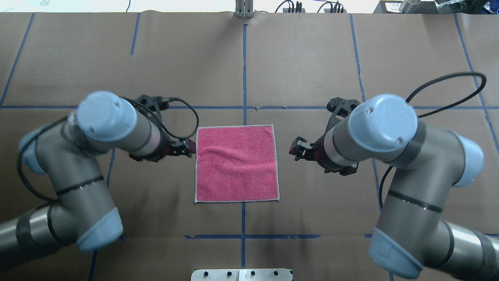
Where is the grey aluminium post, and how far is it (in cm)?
(244, 8), 98.9 cm
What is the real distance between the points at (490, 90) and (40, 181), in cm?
147.2
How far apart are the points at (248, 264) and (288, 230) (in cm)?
14.0
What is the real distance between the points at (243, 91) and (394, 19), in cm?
65.1
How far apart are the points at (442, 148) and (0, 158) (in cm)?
111.4
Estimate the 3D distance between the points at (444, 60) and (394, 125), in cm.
84.6
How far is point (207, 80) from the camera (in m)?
0.935
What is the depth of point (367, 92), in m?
0.927
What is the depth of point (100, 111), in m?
0.418
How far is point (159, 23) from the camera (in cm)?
102.2
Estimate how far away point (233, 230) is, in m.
0.764
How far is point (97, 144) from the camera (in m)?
0.446
